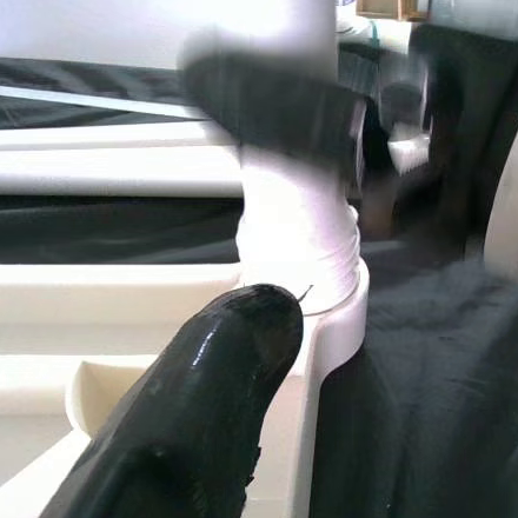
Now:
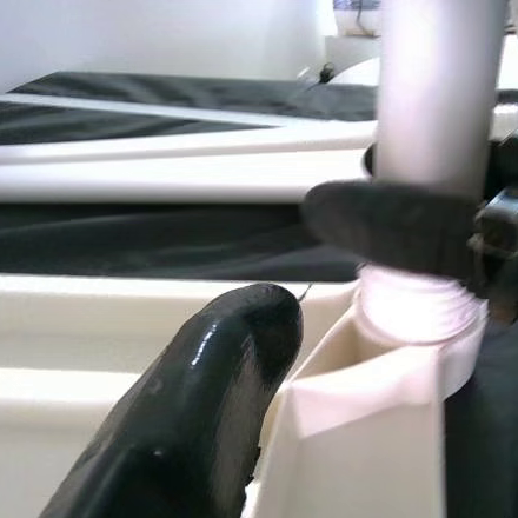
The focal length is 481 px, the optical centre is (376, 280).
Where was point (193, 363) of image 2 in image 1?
on the gripper
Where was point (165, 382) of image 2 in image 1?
on the gripper
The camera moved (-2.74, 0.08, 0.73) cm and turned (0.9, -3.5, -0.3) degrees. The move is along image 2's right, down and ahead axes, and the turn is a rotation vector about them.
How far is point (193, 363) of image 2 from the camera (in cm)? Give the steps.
Same point in image 1: it moves with the camera, so can't triangulate
Depth by eye ≈ 6.5 cm
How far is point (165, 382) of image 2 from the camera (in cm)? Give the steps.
Same point in image 1: it moves with the camera, so can't triangulate
Depth by eye ≈ 6.2 cm
